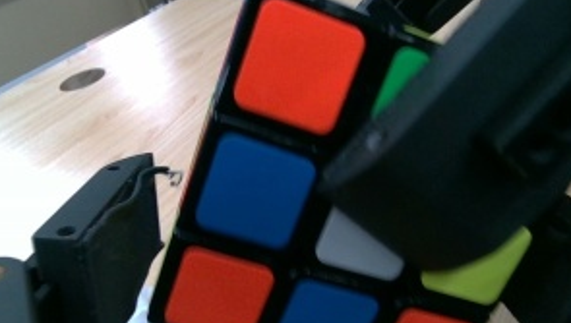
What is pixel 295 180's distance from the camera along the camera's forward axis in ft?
0.286

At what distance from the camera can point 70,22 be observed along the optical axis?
5.250 ft

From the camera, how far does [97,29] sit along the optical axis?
170.5 cm

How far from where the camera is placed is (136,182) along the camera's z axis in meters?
0.102

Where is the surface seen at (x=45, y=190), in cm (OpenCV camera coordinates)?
(-16.6, 2.0, 27.9)

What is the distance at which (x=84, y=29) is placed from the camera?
5.421 ft

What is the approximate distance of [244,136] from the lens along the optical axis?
8.4cm

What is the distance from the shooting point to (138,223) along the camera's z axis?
0.098m

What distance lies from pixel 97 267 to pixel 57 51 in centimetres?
177.9

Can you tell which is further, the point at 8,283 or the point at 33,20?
the point at 33,20

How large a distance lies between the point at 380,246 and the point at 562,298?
0.037m

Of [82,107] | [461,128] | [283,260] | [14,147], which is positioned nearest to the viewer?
[461,128]

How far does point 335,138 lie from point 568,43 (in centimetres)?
4.6

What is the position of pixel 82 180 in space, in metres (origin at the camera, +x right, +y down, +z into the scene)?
(-0.141, 0.013, 0.282)

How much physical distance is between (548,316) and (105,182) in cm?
10.2

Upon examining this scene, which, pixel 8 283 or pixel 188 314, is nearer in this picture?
pixel 8 283

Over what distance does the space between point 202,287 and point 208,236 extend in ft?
0.040

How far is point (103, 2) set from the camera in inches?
66.75

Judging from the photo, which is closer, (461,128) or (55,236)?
(461,128)

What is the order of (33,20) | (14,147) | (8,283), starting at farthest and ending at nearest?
(33,20) → (14,147) → (8,283)

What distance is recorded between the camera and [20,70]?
1481 mm

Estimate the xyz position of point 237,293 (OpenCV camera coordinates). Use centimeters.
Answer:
(-1.1, 3.0, 9.3)

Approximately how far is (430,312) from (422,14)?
68mm
